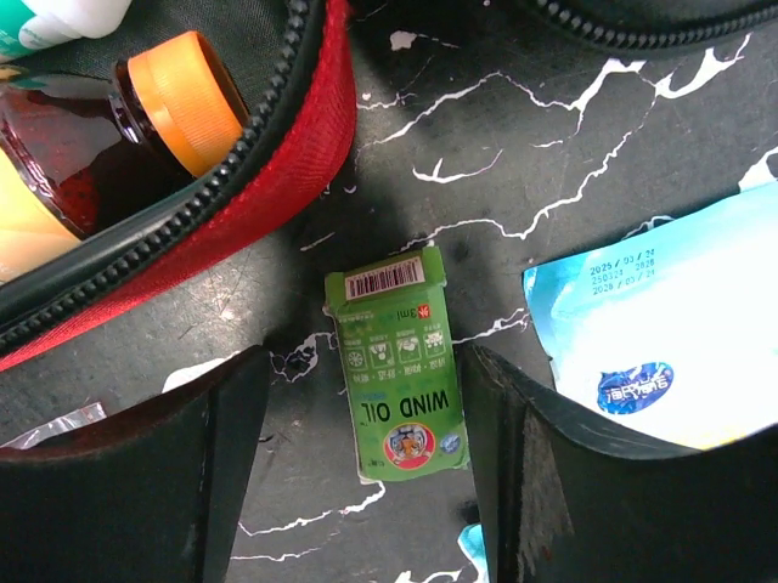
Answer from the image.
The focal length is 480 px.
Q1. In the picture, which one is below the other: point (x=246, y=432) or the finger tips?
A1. point (x=246, y=432)

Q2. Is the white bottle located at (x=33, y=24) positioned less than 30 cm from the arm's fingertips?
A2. yes

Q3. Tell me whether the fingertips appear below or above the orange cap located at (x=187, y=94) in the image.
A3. below

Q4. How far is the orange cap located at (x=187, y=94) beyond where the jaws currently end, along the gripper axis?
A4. 13 mm

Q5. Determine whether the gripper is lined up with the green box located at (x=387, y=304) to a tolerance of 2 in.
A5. yes

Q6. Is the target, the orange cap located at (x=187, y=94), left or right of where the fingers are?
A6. left

